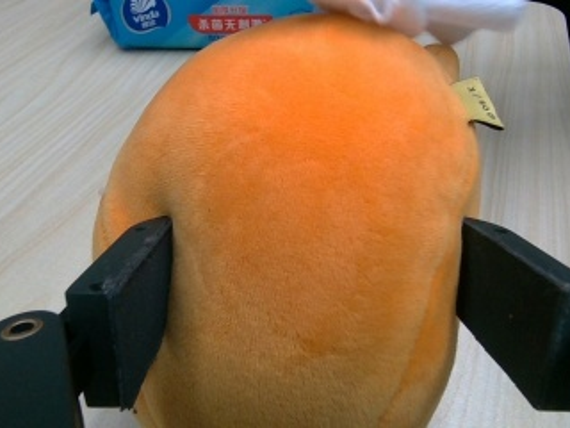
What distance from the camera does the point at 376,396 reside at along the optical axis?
2.84 inches

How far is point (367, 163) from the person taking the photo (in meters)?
0.078

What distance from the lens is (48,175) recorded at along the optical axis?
216mm

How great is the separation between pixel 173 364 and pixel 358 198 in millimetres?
51

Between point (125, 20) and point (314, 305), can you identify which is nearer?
point (314, 305)

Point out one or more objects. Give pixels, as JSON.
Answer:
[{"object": "yellow tag", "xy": [480, 102]}, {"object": "tissue", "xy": [428, 15]}]

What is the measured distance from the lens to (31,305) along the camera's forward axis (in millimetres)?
166

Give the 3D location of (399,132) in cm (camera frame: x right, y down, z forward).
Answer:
(2.4, -1.7, 8.1)

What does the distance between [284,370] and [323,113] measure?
5.1cm

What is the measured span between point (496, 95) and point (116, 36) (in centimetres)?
28.1

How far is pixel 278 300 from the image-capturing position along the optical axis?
74mm

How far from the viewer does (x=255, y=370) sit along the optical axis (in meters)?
0.072

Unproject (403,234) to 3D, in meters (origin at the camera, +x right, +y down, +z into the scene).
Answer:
(0.023, 0.004, 0.076)

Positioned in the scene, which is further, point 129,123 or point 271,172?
point 129,123

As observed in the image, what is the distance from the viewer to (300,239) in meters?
0.075

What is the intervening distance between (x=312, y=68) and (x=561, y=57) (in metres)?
0.316

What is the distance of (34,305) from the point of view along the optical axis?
0.166 meters

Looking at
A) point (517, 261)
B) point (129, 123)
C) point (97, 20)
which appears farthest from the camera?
point (97, 20)
